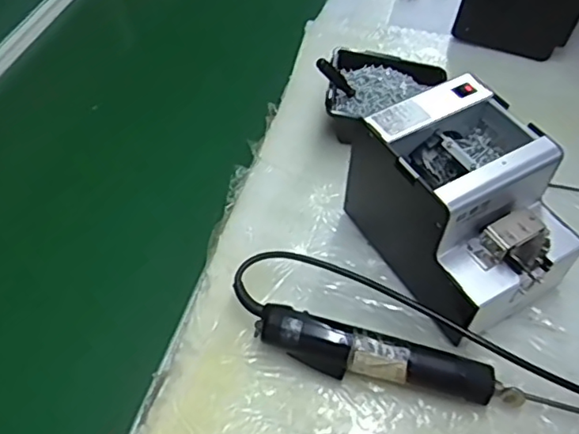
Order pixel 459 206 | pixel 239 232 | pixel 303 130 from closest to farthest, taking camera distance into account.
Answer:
1. pixel 459 206
2. pixel 239 232
3. pixel 303 130

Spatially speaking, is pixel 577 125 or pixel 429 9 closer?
pixel 577 125

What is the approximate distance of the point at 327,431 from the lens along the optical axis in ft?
1.602

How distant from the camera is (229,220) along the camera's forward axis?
0.618 m

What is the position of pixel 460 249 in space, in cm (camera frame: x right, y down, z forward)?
(14.7, 2.8, 50.5)

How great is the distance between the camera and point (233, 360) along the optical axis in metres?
0.524

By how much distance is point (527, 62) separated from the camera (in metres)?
0.779

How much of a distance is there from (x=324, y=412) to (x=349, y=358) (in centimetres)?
4.9

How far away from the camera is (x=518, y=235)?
49.1 centimetres

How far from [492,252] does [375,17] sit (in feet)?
1.592

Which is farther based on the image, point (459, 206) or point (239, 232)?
point (239, 232)

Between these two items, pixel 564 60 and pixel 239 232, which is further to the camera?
pixel 564 60

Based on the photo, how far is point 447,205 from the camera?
1.487 feet

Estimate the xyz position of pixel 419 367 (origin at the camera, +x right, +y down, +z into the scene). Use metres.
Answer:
(0.108, 0.125, 0.492)

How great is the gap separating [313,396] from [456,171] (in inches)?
9.68

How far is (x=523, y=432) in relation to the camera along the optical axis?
1.603 ft

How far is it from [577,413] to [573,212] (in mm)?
224

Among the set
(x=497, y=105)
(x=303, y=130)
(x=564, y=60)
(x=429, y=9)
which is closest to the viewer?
(x=497, y=105)

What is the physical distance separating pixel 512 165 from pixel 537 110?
1.094 feet

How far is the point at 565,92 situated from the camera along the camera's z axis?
762 mm

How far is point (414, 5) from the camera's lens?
2.906 feet

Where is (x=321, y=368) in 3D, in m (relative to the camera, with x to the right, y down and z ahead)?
(0.028, 0.132, 0.512)

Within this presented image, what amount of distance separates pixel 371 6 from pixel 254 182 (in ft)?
1.288
